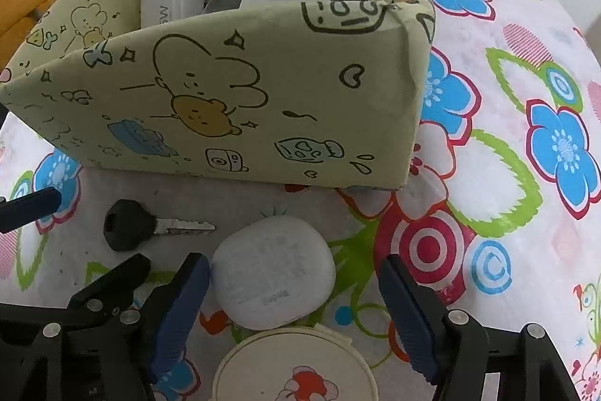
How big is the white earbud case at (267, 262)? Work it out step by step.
Physical size: about 4.6 cm
Endpoints: (250, 224), (294, 321)
Apparent size = sqrt((294 - 250)^2 + (321 - 224)^2) = 107 px
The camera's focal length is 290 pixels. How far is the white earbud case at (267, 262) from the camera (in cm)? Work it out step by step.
Distance = focal length * physical size / apparent size = 290 * 4.6 / 107 = 12.5 cm
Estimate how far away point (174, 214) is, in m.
0.15
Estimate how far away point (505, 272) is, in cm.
11.3
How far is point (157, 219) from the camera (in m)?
0.15
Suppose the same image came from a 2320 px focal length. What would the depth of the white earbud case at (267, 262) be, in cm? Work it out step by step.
Distance = focal length * physical size / apparent size = 2320 * 4.6 / 107 = 99.7 cm
